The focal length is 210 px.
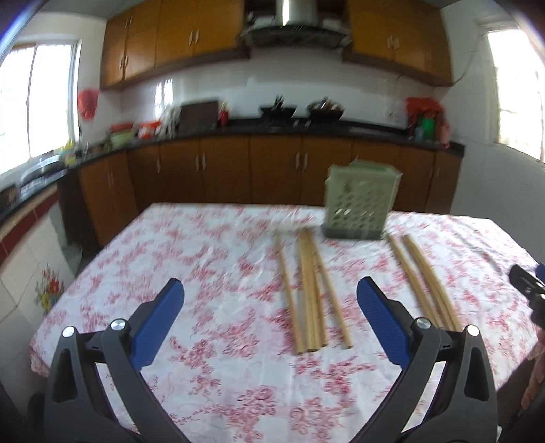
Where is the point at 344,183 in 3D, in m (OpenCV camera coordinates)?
(0.125, -0.067, 0.340)

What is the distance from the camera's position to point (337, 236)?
398mm

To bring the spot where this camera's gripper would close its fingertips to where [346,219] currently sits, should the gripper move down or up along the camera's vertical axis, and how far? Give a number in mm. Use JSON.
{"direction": "up", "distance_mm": 40}

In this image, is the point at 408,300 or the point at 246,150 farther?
the point at 246,150

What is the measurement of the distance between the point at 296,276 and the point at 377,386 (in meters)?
0.199

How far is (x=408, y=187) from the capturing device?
1.461 m

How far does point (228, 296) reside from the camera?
0.269 m

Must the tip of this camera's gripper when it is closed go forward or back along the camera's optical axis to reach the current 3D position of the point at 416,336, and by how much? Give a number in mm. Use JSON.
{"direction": "back", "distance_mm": 73}

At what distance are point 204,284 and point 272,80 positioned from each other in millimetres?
1980

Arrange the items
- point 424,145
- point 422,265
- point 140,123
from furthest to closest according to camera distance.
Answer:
point 140,123, point 424,145, point 422,265

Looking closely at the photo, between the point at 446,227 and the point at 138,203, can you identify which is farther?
the point at 138,203

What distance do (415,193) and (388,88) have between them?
3.651 feet

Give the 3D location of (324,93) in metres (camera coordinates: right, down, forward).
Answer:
(0.505, -1.217, 1.672)

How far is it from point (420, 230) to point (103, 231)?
75.43 inches

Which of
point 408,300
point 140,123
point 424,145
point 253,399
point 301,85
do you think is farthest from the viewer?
point 140,123

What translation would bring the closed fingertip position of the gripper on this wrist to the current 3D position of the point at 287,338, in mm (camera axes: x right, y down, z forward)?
(19, 98, 83)

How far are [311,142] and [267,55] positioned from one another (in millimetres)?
1087

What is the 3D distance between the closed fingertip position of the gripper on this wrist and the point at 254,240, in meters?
0.266

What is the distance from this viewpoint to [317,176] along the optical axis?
59.15 inches

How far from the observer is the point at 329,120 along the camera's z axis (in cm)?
151.3

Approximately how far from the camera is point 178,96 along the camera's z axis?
175.4 centimetres

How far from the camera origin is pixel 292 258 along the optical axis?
0.346 metres

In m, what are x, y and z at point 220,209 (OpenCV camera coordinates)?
(-0.127, -0.032, 0.516)

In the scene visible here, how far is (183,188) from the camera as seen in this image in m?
1.616

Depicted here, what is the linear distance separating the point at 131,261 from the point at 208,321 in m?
0.209

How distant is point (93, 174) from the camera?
3.690ft

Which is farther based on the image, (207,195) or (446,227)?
(207,195)
